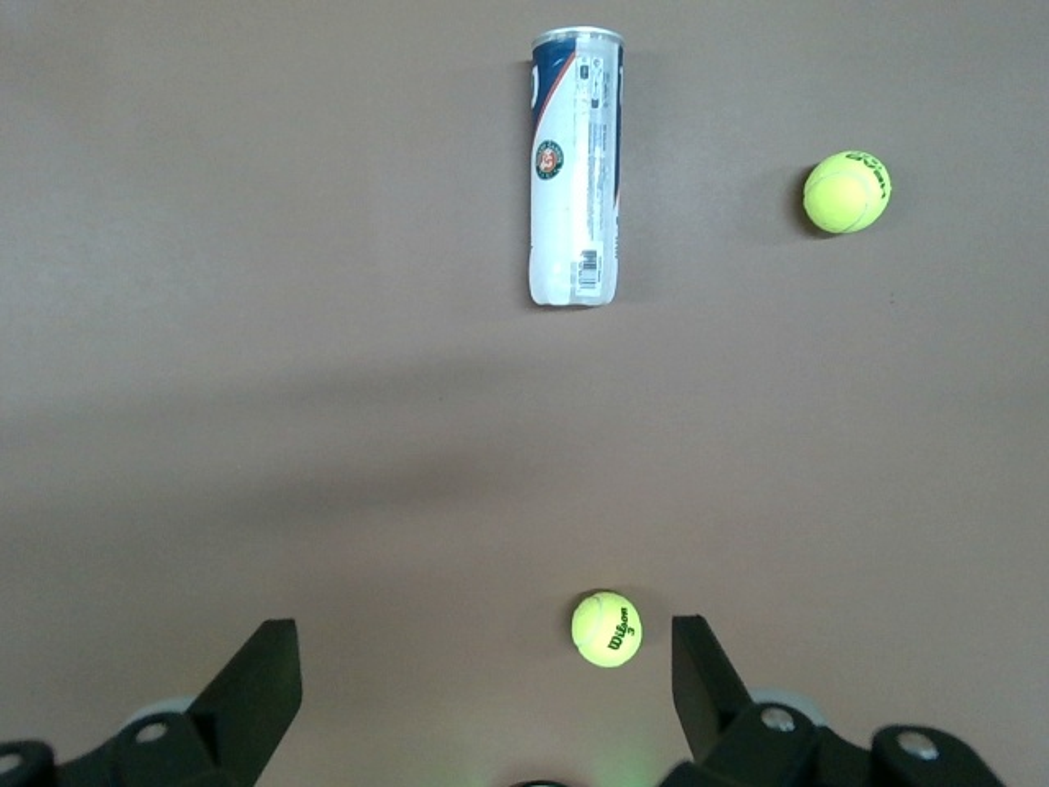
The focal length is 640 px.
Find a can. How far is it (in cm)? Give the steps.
Location: (576, 168)
Edge pixels: (530, 166), (620, 168)
Size in pixels = sqrt((620 - 530)**2 + (168 - 166)**2) = 90 px
True size ~ 7.3 cm
Depth = focal length * true size / size in pixels = 640 * 7.3 / 90 = 51.9 cm
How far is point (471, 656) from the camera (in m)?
0.660
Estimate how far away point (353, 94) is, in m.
0.551
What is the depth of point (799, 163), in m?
0.562
